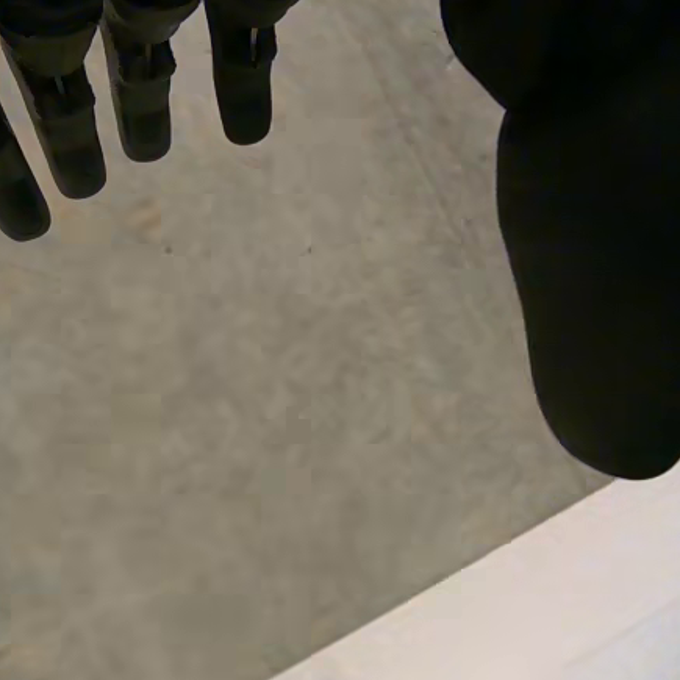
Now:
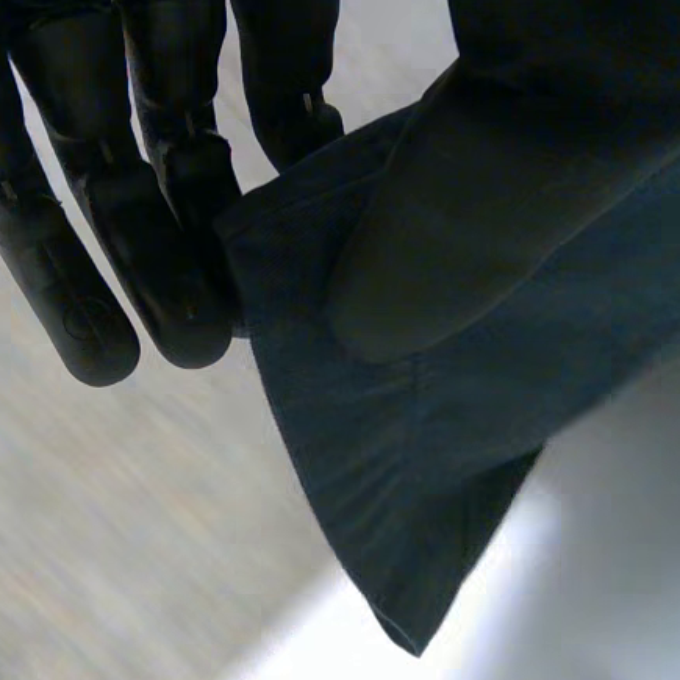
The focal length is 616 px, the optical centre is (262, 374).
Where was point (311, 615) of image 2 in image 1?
[322, 663]
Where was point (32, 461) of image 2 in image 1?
[81, 413]
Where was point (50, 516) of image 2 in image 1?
[83, 475]
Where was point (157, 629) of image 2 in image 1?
[155, 626]
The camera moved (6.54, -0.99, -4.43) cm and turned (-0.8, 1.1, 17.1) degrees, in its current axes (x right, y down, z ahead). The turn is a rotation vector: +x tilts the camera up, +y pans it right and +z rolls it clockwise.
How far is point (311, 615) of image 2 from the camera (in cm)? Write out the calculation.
In image 1: (322, 663)
Lens distortion: small
Without the rotation = (322, 663) rotated by (0.8, -1.1, -17.1) degrees = (390, 624)
Parallax in x = 390 - 311 = 79 px
Pixels from centre = 390 - 262 = 128 px
Depth = (focal length * move right - pixels from centre * move ahead) / parallax = (616 * 6.54 - 128 * (-4.43)) / 79 = (4028.64 - (-567.04)) / 79 = 4595.68 / 79 = 58.2 cm
